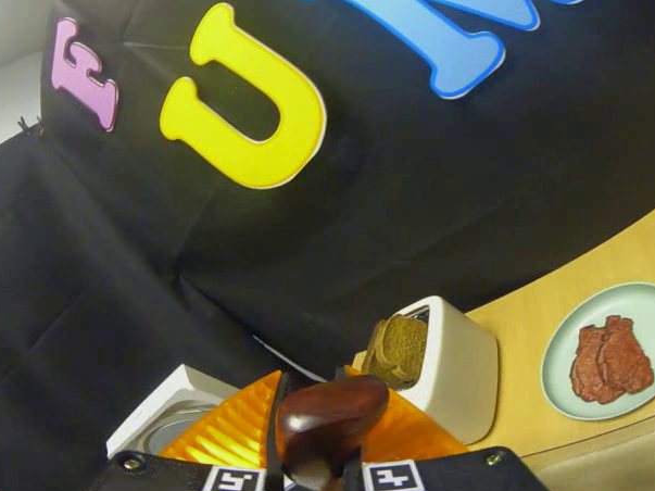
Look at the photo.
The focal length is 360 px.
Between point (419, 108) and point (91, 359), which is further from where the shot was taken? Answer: point (91, 359)
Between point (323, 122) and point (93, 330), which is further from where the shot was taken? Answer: point (93, 330)
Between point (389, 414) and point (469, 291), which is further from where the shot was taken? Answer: point (469, 291)
